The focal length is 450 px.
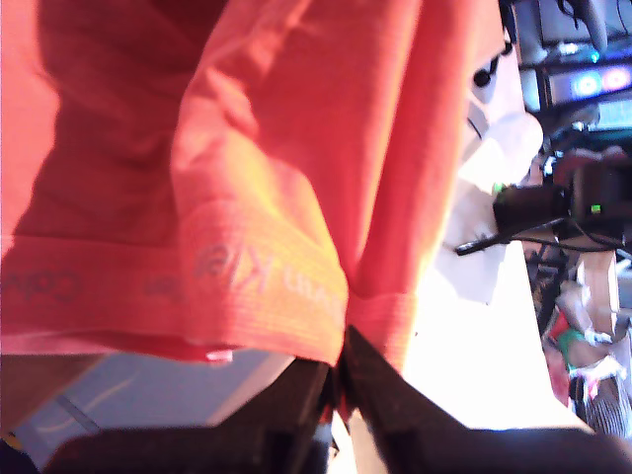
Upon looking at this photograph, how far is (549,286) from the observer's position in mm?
2378

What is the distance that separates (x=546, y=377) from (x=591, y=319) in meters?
1.934

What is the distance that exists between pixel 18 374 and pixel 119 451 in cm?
15.6

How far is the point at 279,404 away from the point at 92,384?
0.494 ft

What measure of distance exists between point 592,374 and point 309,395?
2.465 meters

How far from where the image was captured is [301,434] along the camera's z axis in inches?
3.15

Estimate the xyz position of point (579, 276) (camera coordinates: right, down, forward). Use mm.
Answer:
(1339, 167, 2390)

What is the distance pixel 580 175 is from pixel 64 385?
0.463 m

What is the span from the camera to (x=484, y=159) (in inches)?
19.46

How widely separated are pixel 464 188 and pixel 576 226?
0.114 m

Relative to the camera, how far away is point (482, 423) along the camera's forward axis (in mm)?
519

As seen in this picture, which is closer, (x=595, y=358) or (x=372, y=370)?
(x=372, y=370)

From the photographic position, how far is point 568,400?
2.175 m

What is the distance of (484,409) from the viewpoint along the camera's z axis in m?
0.523

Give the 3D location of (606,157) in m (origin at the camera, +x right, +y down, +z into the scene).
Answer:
(0.275, -0.087, 0.442)

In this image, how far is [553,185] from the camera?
1.566ft

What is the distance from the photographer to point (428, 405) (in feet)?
0.282

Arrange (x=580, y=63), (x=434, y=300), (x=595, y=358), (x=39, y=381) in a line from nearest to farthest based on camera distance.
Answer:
(x=39, y=381)
(x=434, y=300)
(x=595, y=358)
(x=580, y=63)

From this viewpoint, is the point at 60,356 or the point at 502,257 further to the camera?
the point at 502,257

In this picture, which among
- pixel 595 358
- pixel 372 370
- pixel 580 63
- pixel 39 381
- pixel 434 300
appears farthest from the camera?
pixel 580 63

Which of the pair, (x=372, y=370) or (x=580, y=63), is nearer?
(x=372, y=370)

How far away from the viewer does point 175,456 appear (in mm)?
54

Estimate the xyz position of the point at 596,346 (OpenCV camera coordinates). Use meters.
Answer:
(1.326, 0.495, 2.210)
